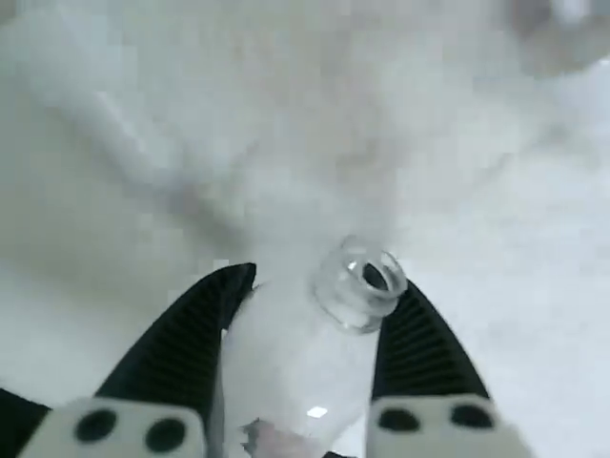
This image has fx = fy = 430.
Q: What's nearer the camera in this picture, the spot at pixel (360, 227) or the spot at pixel (477, 423)?
(A) the spot at pixel (477, 423)
(B) the spot at pixel (360, 227)
A: (A) the spot at pixel (477, 423)
Q: Please tell me whether the spot at pixel (235, 23) or the spot at pixel (293, 187) is farther from the camera.
(A) the spot at pixel (293, 187)
(B) the spot at pixel (235, 23)
A: (A) the spot at pixel (293, 187)
Q: For this image, is the camera closer to the spot at pixel (406, 122) or not, when compared with the spot at pixel (383, 402)?
(A) Yes
(B) No
A: (B) No
Q: Find the depth of the spot at pixel (477, 217).
(A) 11.8cm
(B) 8.3cm
A: (A) 11.8cm
Q: How far does the spot at pixel (477, 423) sit from the spot at pixel (406, 122)?
(A) 11.3cm
(B) 6.7cm
A: (B) 6.7cm
Q: How far from the spot at pixel (235, 23) is the spot at pixel (360, 227)?
(A) 1.7cm
(B) 11.3cm
(C) 6.0cm
(D) 3.2cm
A: (C) 6.0cm
